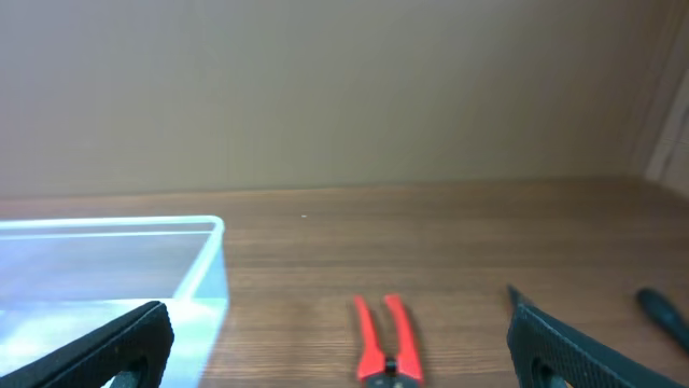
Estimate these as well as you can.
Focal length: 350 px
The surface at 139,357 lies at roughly 3.2 inches from the camera.
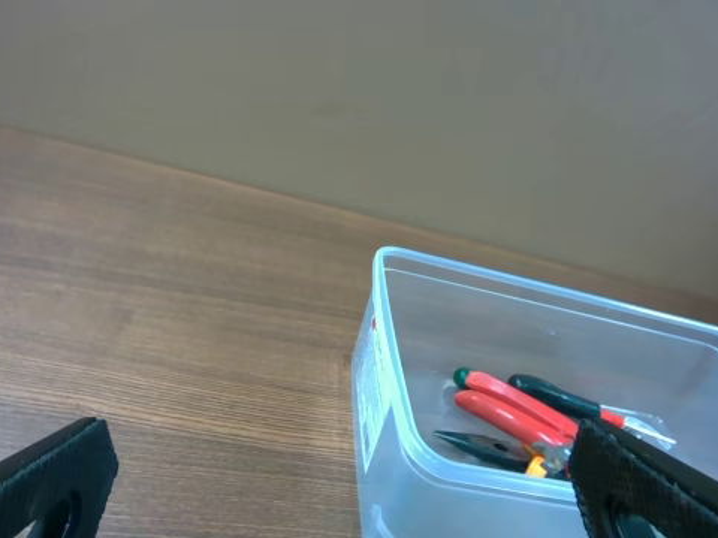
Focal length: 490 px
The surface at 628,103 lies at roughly 22.7 inches from the camera.
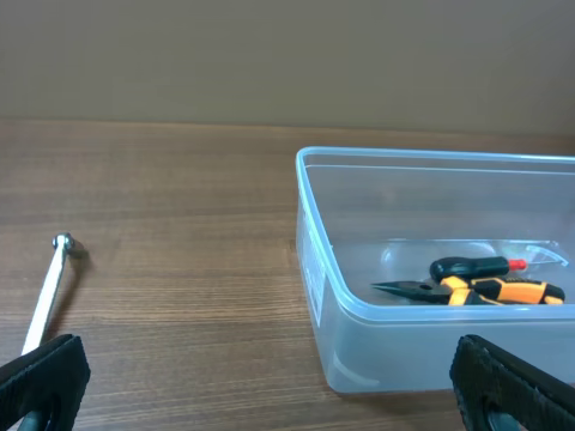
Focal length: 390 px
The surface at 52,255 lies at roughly 13.2 inches from the camera.
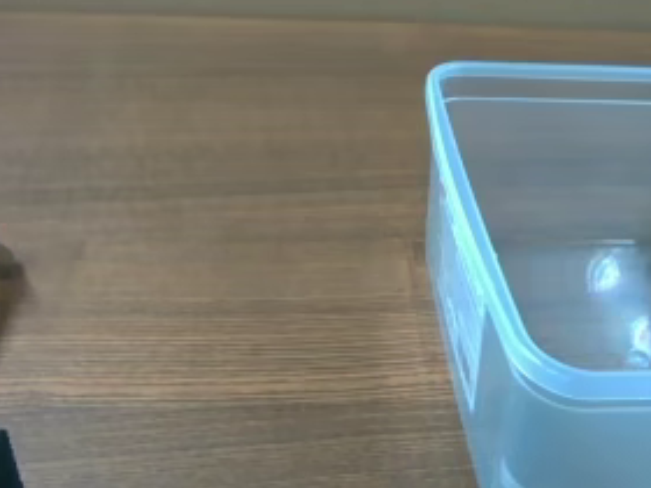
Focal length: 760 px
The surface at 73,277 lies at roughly 14.1 inches from the camera.
